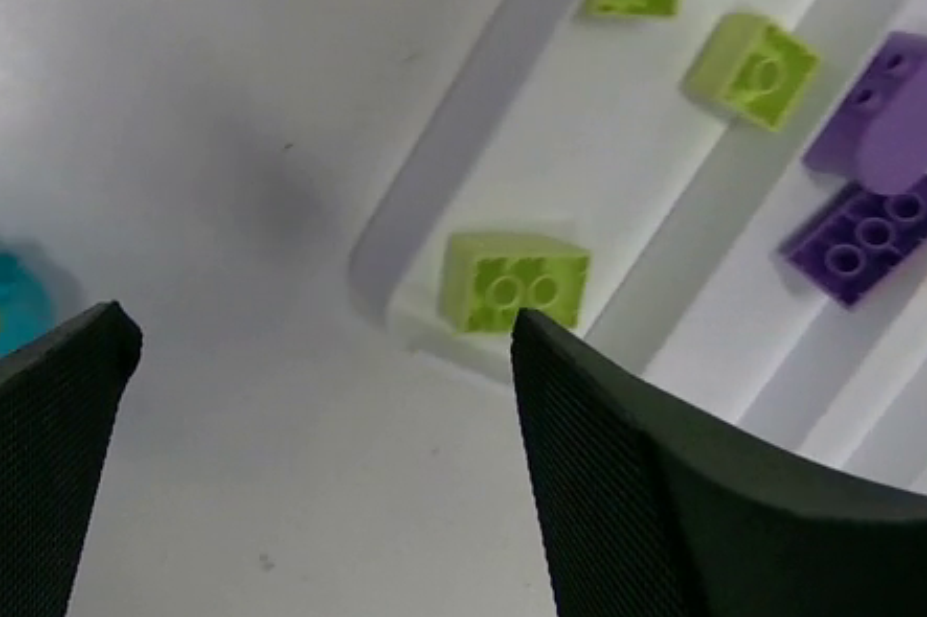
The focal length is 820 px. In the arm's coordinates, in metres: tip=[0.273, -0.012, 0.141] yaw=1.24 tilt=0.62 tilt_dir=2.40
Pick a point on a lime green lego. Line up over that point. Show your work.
Lime green lego: at (499, 272)
Going straight down, the gripper lands at: (223, 150)
Offset right in the picture ≈ 0.091 m
Offset up in the picture ≈ -0.045 m
Picture right, in the arm's axes = (cos(yaw), sin(yaw)) = (cos(1.24), sin(1.24)) = (0.325, 0.946)
Picture up, in the arm's axes = (-sin(yaw), cos(yaw)) = (-0.946, 0.325)
Move = offset right × picture right + offset up × picture up = 0.091 × (0.325, 0.946) + (-0.045) × (-0.946, 0.325) = (0.072, 0.071) m
Goal = tip + move = (0.273, -0.012) + (0.072, 0.071) = (0.345, 0.059) m
Length of the move = √(0.072² + 0.071²) = 0.101 m
Lined up before the move (within 0.02 m)? 0.101 ≥ 0.02, so no
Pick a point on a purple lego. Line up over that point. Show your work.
Purple lego: at (921, 90)
Going straight down, the gripper lands at: (223, 150)
Offset right in the picture ≈ 0.248 m
Offset up in the picture ≈ 0.016 m
Picture right, in the arm's axes = (cos(yaw), sin(yaw)) = (cos(1.24), sin(1.24)) = (0.325, 0.946)
Picture up, in the arm's axes = (-sin(yaw), cos(yaw)) = (-0.946, 0.325)
Move = offset right × picture right + offset up × picture up = 0.248 × (0.325, 0.946) + 0.016 × (-0.946, 0.325) = (0.065, 0.240) m
Goal = tip + move = (0.273, -0.012) + (0.065, 0.240) = (0.338, 0.228) m
Length of the move = √(0.065² + 0.240²) = 0.249 m
Lined up before the move (within 0.02 m)? 0.249 ≥ 0.02, so no
